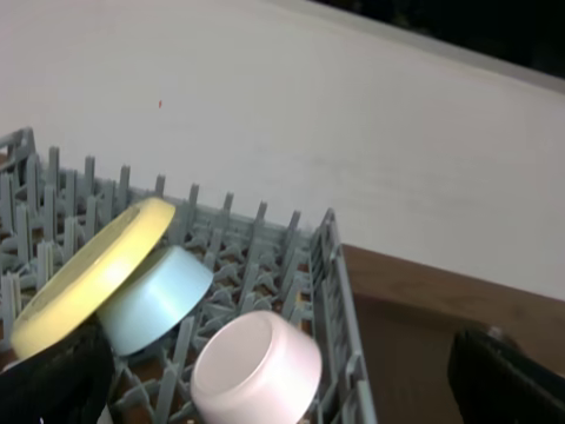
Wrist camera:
**How far is point (441, 211) from me, looking through this camera?
1) 27 inches
2) 49 inches
3) 89 inches**
1)

**Looking at this photo, is point (444, 307) farther from the camera than point (123, 340)?
1) No
2) Yes**
2)

**Give me the depth of point (78, 345).
1) 3 inches
2) 5 inches**
1)

**I'd like the distance from the camera to point (306, 134).
1) 25 inches
2) 15 inches**
1)

**What's the distance to point (218, 218) from the camera position?
1) 16 inches
2) 25 inches
3) 10 inches**
2)

**Depth of point (440, 331) from the viewer?
1) 23 inches
2) 12 inches
3) 43 inches**
1)

**Can you measure point (441, 211) to point (78, 345)?
1) 15 inches
2) 27 inches
3) 51 inches**
2)

